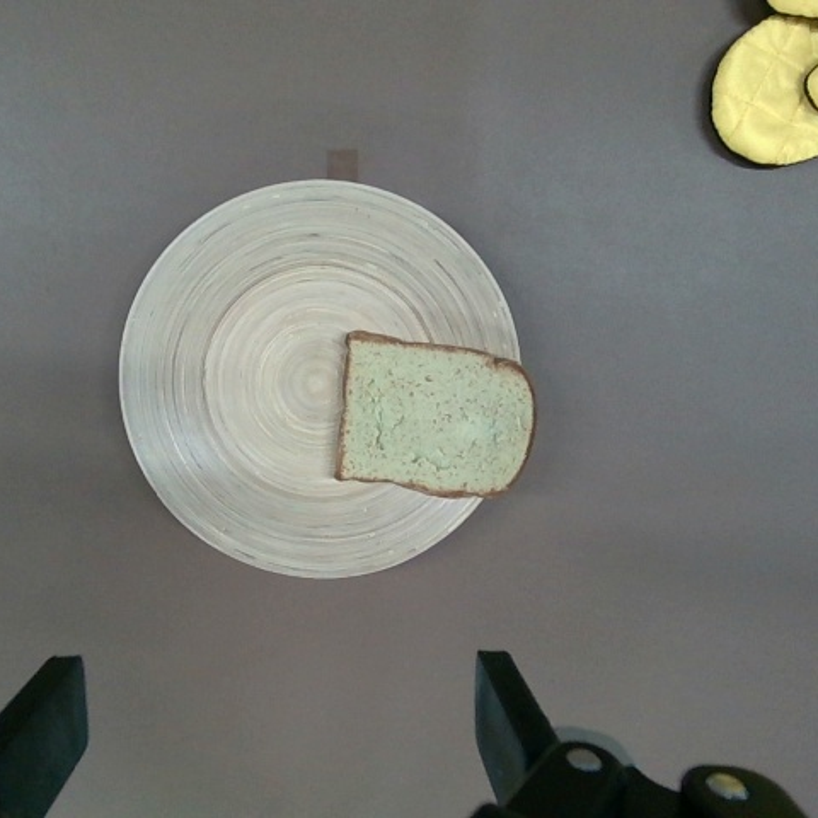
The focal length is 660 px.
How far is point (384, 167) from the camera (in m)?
0.502
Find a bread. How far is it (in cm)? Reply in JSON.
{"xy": [435, 416], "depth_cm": 48.4}
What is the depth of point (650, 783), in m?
0.104
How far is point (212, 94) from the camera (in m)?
0.497
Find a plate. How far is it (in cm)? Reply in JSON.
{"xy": [234, 394], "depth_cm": 52.7}
